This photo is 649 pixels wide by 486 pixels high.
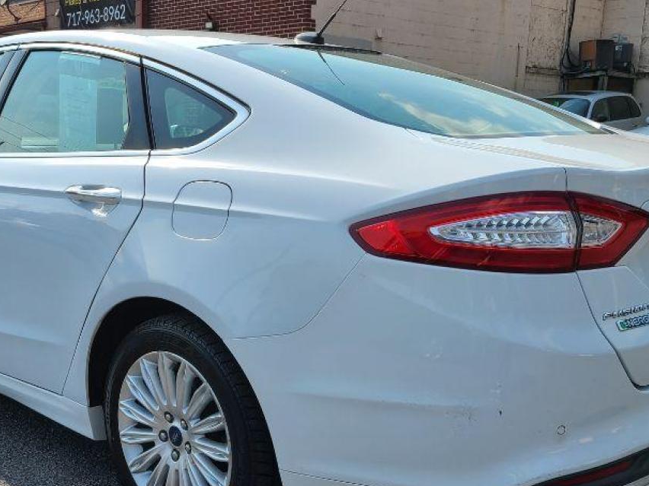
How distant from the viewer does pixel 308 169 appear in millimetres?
2353

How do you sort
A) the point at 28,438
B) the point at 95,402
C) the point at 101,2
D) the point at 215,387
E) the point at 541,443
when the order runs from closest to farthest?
the point at 541,443, the point at 215,387, the point at 95,402, the point at 28,438, the point at 101,2

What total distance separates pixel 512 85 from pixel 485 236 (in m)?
17.1

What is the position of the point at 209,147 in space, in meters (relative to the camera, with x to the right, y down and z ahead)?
(-0.35, -0.29, 2.63)

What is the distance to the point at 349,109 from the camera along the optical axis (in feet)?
8.30

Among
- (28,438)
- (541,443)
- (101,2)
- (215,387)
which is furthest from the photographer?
(101,2)

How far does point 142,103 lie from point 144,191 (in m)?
0.39

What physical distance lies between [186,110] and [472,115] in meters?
0.93

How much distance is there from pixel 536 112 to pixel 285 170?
1.27 m

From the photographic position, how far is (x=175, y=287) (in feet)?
8.15

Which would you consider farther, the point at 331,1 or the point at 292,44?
the point at 331,1

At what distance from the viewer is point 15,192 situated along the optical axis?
311 cm

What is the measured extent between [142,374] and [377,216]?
40.5 inches

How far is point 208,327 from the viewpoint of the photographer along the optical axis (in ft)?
8.14

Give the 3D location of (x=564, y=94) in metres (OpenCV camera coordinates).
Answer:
(4.19, -2.58, 15.55)

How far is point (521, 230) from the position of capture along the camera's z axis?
2060mm

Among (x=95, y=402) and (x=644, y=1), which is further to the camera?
(x=644, y=1)

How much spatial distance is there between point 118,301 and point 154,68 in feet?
2.68

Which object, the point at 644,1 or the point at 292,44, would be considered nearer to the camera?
the point at 292,44

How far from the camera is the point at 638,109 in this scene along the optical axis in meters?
16.2

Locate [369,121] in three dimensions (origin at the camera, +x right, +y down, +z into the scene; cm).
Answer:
(13, -34, 246)

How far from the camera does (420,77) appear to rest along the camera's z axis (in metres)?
3.23

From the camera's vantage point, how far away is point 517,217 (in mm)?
2069
